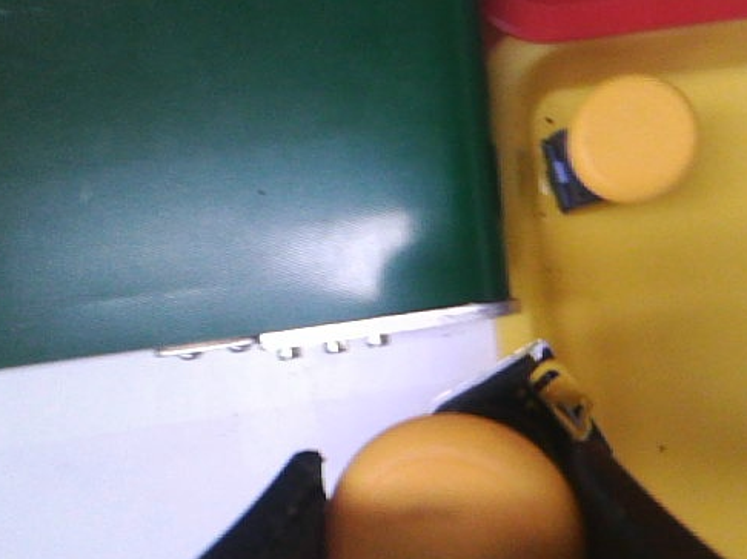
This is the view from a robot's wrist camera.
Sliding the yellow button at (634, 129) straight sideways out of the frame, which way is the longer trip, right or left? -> Left.
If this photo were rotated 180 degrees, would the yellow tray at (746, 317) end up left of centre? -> Yes.
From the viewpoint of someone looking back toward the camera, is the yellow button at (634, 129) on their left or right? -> Left.
